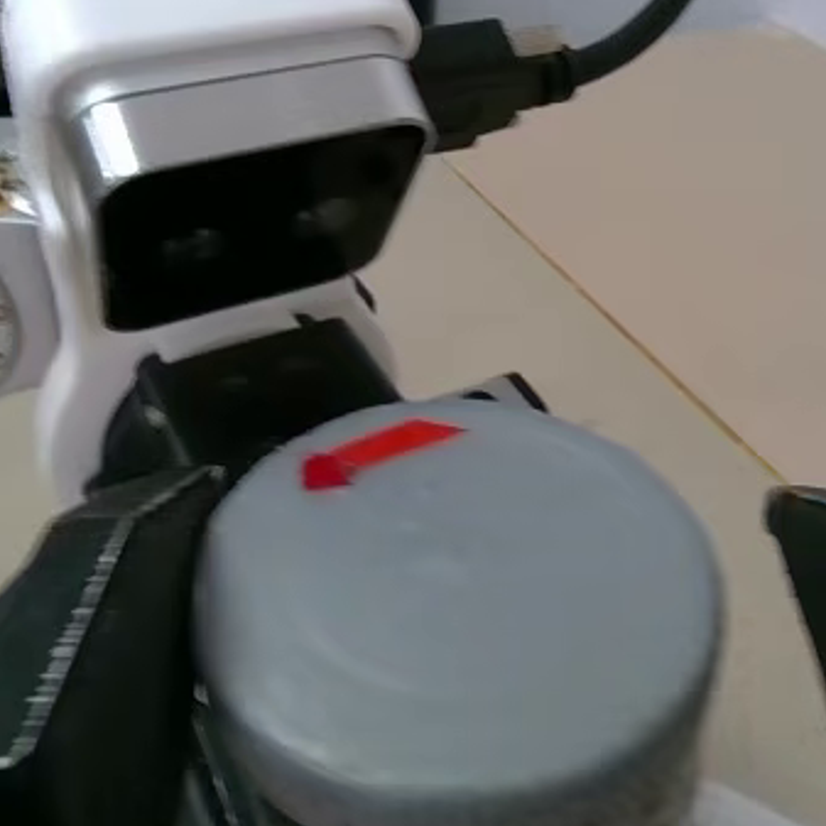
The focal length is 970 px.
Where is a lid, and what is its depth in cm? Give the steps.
Location: (462, 626)
Edge pixels: (199, 632), (719, 632)
Size in the image = 719 - 199 = 520 px
Physical size ≈ 4.5 cm
Depth = focal length · physical size / size in the image = 970 · 4.5 / 520 = 8.4 cm
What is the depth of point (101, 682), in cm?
6.5
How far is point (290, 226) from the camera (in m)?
0.125
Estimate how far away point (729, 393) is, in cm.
45.1
